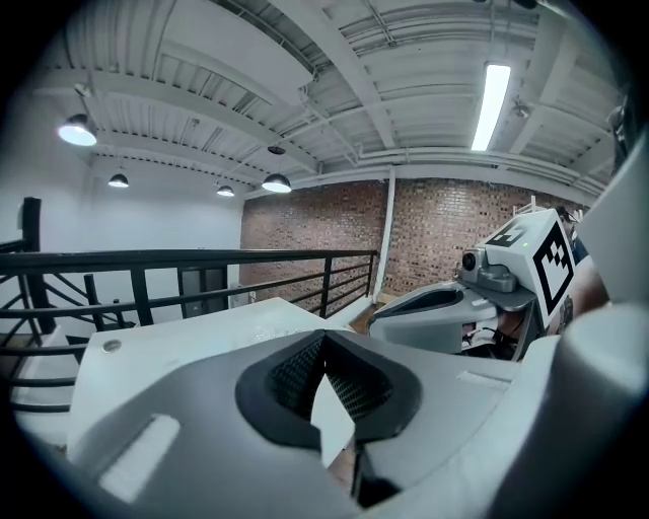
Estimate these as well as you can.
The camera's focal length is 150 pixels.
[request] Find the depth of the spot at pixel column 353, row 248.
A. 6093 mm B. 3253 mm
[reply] B
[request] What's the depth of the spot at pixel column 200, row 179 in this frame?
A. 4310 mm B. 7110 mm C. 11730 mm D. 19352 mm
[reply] A
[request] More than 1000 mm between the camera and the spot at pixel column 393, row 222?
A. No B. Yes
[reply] B
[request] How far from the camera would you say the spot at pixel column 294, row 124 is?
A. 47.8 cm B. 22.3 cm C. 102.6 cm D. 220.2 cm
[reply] D
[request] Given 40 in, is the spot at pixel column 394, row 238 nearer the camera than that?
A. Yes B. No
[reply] B
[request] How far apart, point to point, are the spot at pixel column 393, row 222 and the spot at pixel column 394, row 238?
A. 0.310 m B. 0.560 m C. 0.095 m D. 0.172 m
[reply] A
